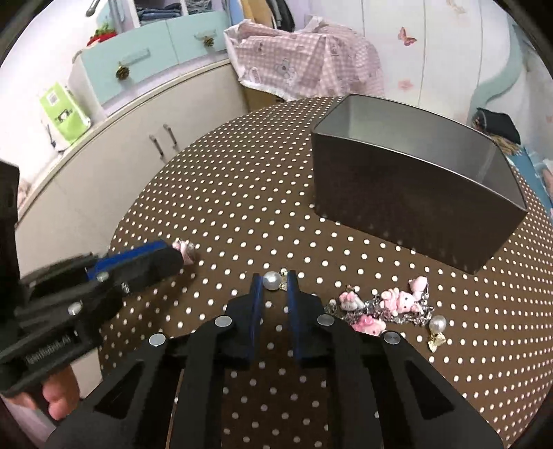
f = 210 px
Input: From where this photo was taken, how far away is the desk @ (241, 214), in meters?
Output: Somewhere near 0.175 meters.
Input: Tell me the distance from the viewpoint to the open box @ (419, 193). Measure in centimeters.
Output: It's roughly 9.5 centimeters from the lens.
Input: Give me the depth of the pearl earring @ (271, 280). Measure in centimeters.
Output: Estimated at 12.7 centimeters.
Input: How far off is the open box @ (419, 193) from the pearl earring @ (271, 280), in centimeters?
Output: It's about 10.0 centimeters.
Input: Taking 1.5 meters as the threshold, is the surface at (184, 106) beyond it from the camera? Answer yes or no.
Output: No
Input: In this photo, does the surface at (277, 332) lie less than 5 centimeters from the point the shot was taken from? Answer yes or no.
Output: No
